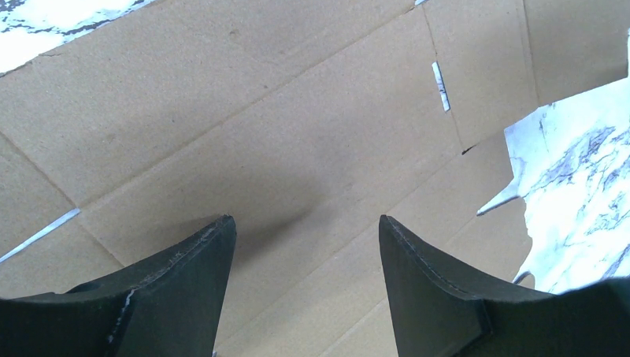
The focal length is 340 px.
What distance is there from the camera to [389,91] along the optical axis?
0.176 metres

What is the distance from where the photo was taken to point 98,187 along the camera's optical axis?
0.129 m

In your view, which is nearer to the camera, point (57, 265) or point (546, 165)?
point (57, 265)

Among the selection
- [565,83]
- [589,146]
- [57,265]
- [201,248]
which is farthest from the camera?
[589,146]

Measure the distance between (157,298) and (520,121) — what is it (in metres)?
0.244

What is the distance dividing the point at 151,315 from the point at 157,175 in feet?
0.241

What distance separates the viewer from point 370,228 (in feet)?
0.631

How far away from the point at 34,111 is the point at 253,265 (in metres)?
0.104

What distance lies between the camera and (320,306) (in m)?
0.190

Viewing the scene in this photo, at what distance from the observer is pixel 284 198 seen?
0.164m

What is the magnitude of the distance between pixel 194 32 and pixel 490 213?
0.218 meters

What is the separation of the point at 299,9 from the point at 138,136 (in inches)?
3.30

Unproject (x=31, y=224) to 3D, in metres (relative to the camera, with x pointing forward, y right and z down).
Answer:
(0.123, -0.101, 0.017)

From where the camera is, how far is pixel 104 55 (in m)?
0.120

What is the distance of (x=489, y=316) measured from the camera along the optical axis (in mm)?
53

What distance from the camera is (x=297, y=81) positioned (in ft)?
0.501

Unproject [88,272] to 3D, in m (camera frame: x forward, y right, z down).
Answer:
(0.134, -0.089, 0.037)

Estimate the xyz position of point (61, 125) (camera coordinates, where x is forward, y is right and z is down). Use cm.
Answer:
(11.9, -8.8, -1.8)

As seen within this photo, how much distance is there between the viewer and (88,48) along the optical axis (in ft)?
0.384

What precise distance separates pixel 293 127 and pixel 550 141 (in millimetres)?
210

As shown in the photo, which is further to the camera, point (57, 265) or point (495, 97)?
point (495, 97)

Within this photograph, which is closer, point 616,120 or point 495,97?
point 495,97

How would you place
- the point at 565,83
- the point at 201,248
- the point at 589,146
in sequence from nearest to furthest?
the point at 201,248 < the point at 565,83 < the point at 589,146
